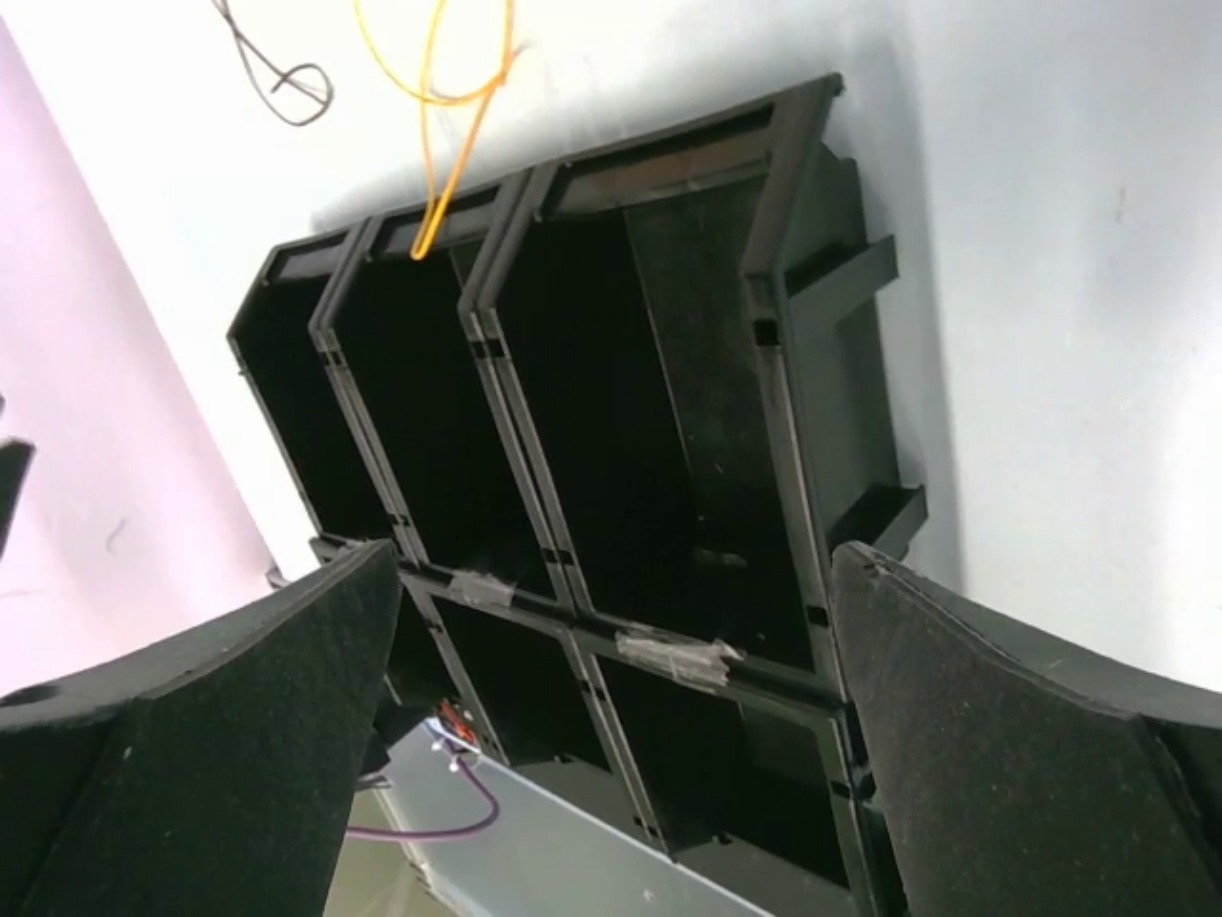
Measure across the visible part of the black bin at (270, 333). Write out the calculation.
True span: about 17.6 cm
Opposite edges: (289, 243), (319, 531)
Span in pixels = sqrt((319 - 289)^2 + (531 - 243)^2) = 290 px
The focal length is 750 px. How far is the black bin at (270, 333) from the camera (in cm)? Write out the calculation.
Distance from the camera = focal length * true span / span in pixels = 750 * 17.6 / 290 = 45.5 cm
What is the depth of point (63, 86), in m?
0.614
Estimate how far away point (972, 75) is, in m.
0.206
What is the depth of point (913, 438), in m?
0.267
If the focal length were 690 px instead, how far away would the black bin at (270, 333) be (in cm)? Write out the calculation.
Distance from the camera = focal length * true span / span in pixels = 690 * 17.6 / 290 = 41.9 cm
